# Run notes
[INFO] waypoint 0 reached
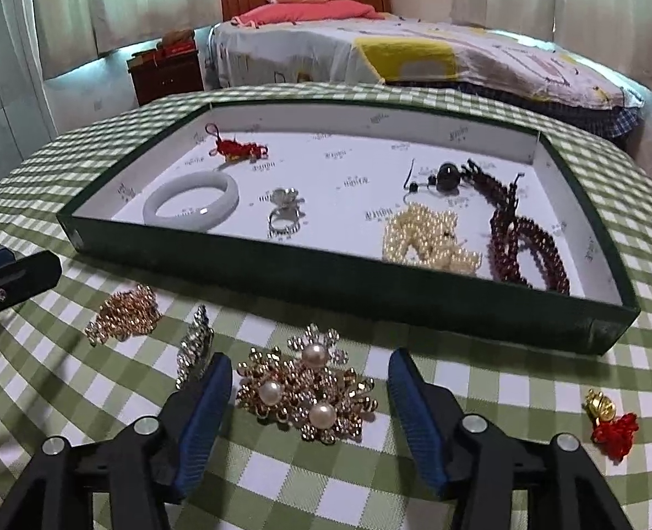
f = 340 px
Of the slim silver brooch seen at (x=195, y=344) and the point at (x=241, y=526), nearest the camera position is the point at (x=241, y=526).
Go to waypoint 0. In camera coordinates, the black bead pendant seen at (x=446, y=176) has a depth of 22.0 centimetres.
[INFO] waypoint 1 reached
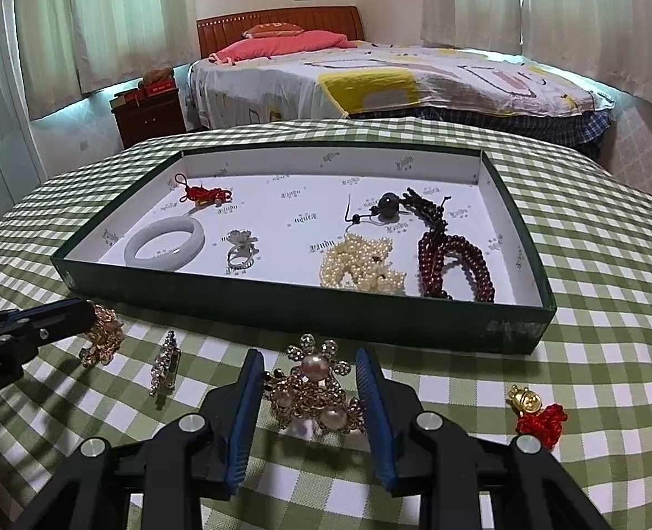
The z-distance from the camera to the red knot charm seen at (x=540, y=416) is 11.6 centimetres.
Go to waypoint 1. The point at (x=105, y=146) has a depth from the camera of 205.4 centimetres.
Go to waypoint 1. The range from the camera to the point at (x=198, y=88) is 175.0 centimetres.
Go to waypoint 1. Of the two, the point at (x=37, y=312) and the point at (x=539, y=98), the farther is the point at (x=539, y=98).
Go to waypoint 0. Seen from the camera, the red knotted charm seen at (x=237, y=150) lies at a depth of 26.4 centimetres.
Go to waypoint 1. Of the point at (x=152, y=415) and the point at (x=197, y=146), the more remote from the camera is the point at (x=197, y=146).
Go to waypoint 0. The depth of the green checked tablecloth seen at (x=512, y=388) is 11.8 centimetres.
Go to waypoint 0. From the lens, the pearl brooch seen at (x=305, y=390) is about 11.1 centimetres away.
